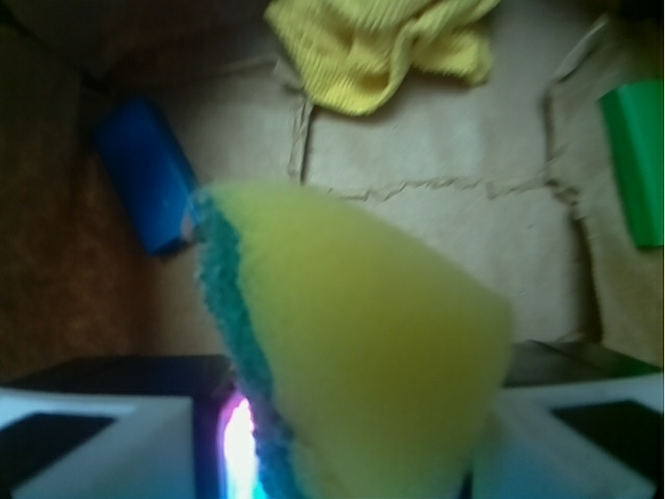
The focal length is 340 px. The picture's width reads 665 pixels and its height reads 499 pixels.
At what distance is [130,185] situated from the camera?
144mm

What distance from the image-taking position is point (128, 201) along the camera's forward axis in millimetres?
144

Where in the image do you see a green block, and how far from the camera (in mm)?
[633,161], 120 mm

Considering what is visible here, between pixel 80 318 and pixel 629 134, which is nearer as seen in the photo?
pixel 629 134

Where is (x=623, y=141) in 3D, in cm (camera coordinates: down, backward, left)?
(-4.4, -12.2, -12.0)

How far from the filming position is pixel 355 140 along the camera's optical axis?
0.480 ft

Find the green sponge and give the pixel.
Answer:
(365,343)

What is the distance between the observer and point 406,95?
0.469ft

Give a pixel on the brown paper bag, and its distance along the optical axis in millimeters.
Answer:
(436, 157), 142 millimeters

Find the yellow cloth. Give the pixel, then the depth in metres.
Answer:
(384, 46), 0.117 metres

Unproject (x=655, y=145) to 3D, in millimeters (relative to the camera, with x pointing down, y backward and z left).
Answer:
(-41, -113, -127)

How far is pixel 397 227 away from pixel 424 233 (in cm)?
1.1

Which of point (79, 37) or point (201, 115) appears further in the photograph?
point (201, 115)

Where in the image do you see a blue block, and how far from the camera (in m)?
[145,187], 0.143 m

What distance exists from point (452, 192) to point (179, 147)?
12.1 cm

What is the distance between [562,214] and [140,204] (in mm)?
176

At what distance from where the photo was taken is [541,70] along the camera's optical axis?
0.133 meters

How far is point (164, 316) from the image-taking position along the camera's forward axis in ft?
0.511

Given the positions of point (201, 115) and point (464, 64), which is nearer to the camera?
point (464, 64)

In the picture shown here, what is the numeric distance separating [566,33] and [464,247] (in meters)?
0.100

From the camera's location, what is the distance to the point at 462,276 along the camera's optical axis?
0.461 ft

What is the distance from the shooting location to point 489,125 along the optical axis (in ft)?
0.454
